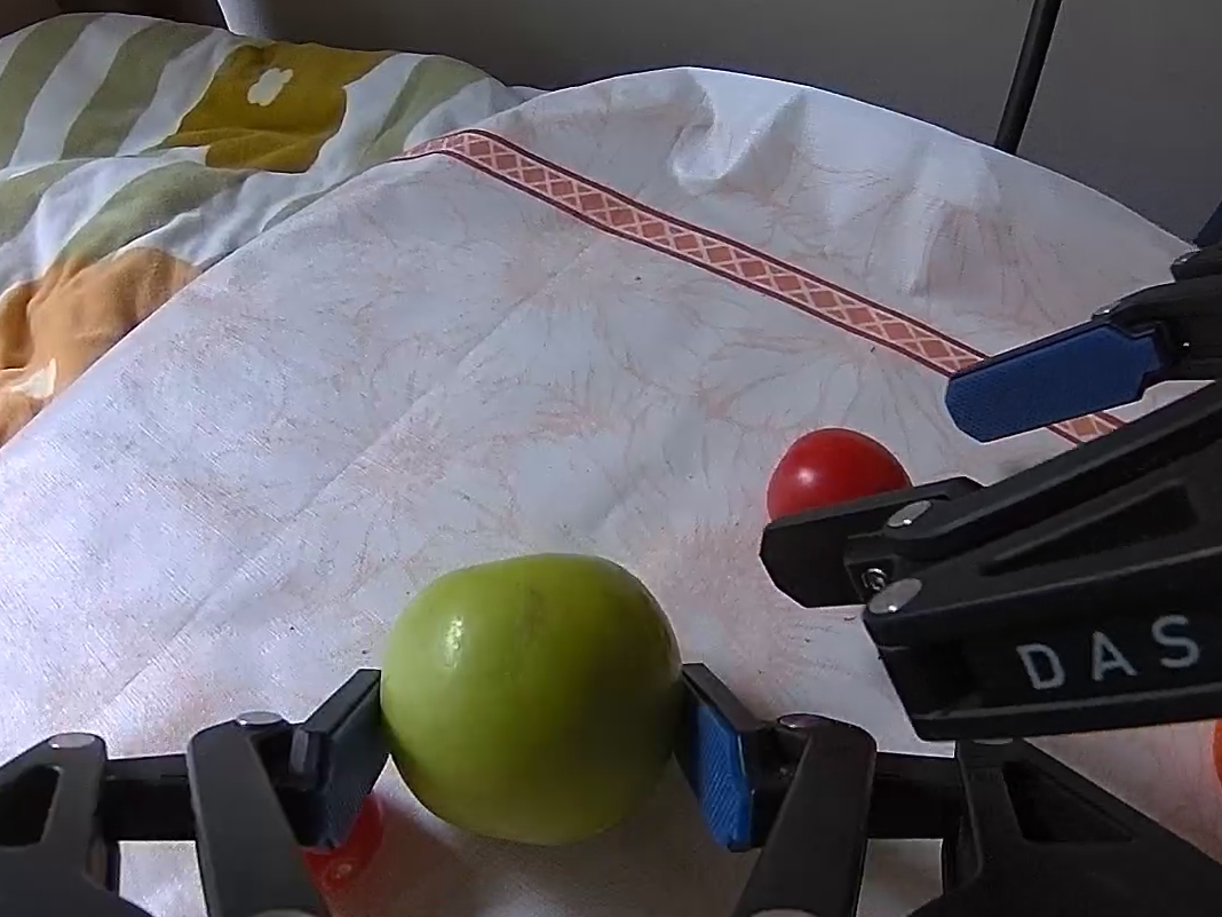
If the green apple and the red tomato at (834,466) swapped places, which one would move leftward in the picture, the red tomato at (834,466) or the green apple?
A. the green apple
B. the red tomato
B
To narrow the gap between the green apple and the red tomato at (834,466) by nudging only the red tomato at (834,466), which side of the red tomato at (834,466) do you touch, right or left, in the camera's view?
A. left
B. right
B
